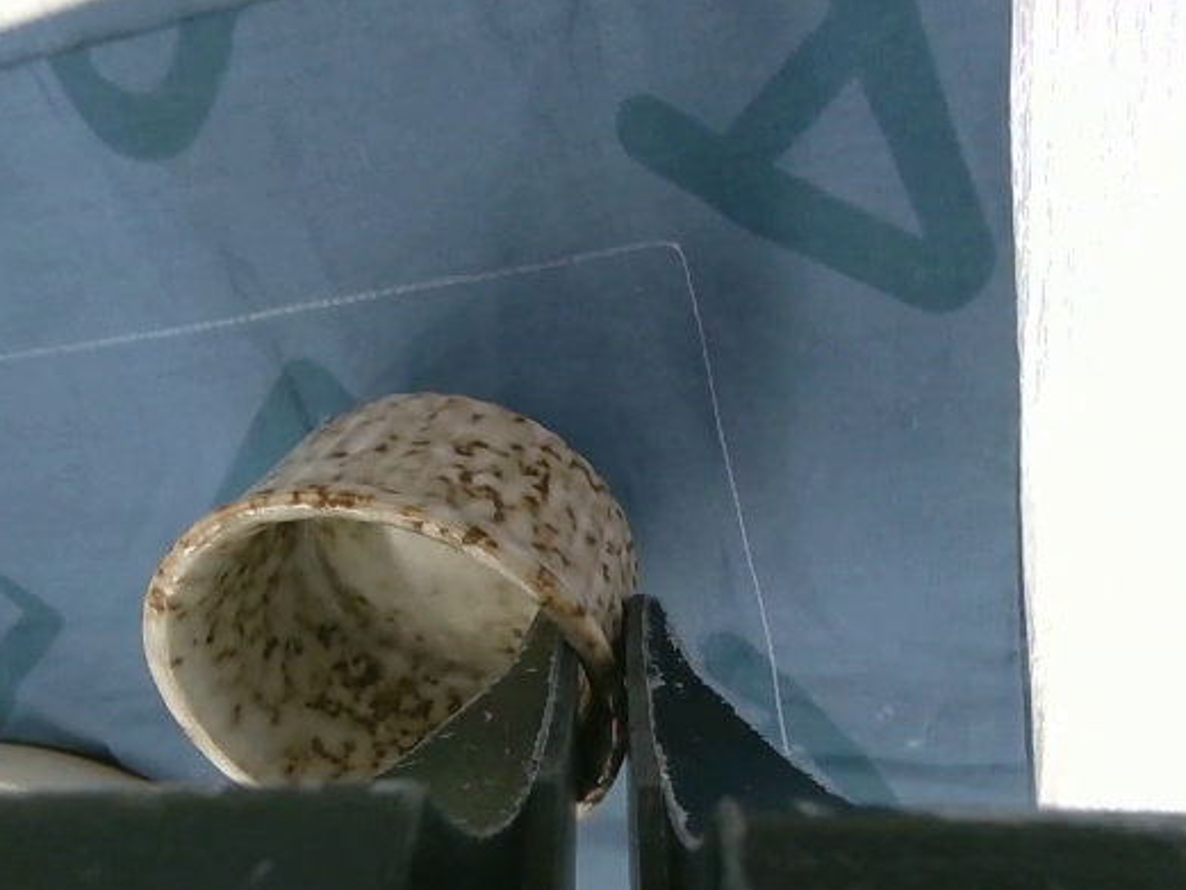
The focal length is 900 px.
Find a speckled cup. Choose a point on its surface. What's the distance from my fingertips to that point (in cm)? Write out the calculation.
Where the fingertips would meet: pixel (608, 613), depth ≈ 14.9 cm
Speckled cup: pixel (415, 508), depth ≈ 11.6 cm
Ahead = object depth − fingertip depth = 11.6 − 14.9 = -3.3 cm
Right of the fingertips ≈ -2.4 cm
Down from the fingertips ≈ -1.8 cm
Total distance = √(ahead² + right² + down²) = √((-3.3)² + (-2.4)² + (-1.8)²) = 4.5 cm
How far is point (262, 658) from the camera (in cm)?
15.0
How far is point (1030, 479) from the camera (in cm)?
15.5
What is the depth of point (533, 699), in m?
0.10
